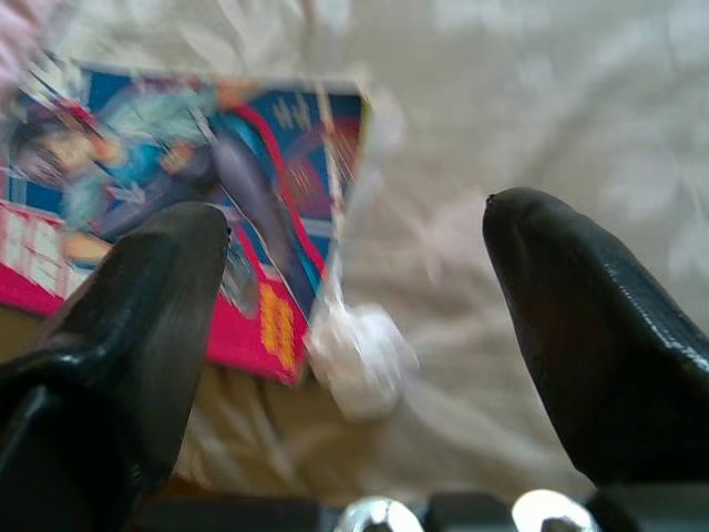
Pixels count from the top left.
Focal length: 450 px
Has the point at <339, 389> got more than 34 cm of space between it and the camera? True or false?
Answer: false
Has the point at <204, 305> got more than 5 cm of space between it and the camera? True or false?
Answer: true
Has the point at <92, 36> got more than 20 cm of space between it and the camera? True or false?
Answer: true
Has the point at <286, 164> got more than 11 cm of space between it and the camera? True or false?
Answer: true
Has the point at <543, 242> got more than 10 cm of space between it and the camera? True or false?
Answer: false
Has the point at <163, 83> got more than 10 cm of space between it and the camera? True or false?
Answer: true
